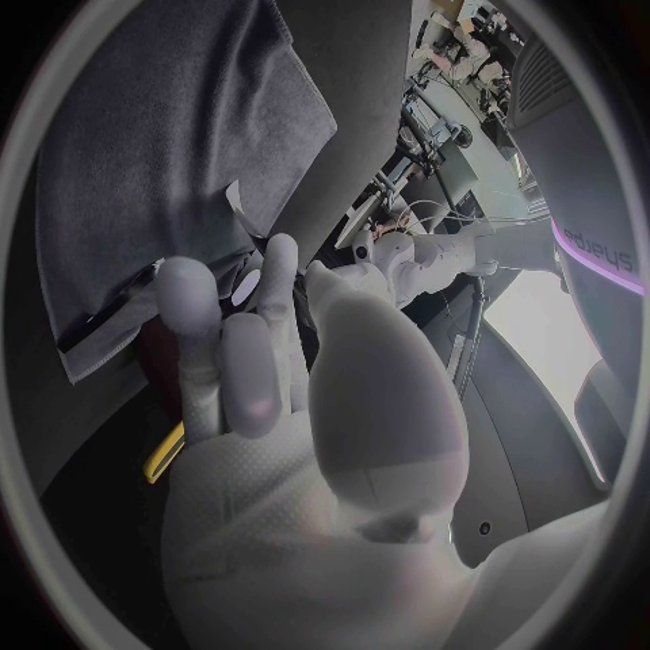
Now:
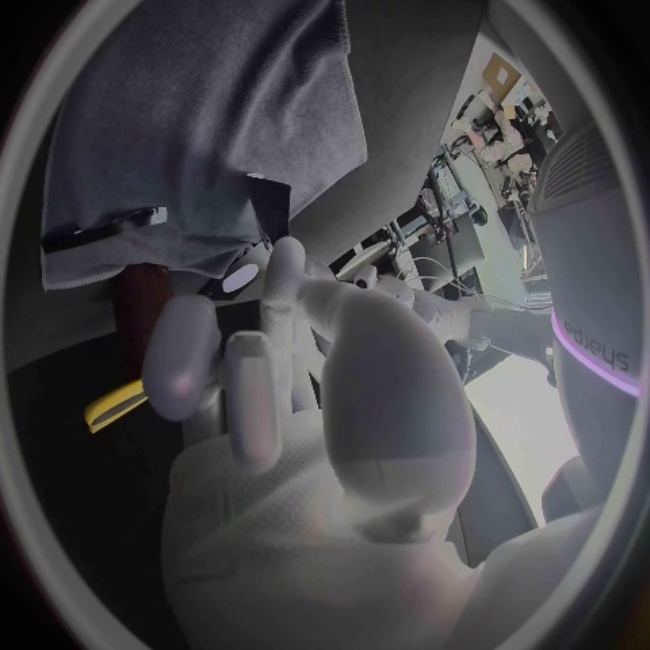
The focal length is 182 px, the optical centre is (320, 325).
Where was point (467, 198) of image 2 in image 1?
[447, 123]
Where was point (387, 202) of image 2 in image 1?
[367, 159]
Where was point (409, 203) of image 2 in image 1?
[389, 151]
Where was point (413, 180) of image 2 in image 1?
[387, 129]
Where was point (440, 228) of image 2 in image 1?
[426, 163]
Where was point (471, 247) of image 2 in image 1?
[462, 171]
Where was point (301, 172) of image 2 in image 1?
[277, 168]
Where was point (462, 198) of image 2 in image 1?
[441, 125]
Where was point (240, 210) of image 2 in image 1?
[230, 228]
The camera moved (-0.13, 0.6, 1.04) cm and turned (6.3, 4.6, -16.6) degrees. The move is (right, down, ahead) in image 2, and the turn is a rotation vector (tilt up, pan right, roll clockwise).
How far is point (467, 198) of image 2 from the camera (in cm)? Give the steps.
Match in image 1: (447, 123)
Lens distortion: too large to triangulate
Depth by eye ~ 93.3 cm
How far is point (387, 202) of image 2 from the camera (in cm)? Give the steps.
Match in image 1: (367, 159)
Lens distortion: too large to triangulate
Depth by eye ~ 43.2 cm
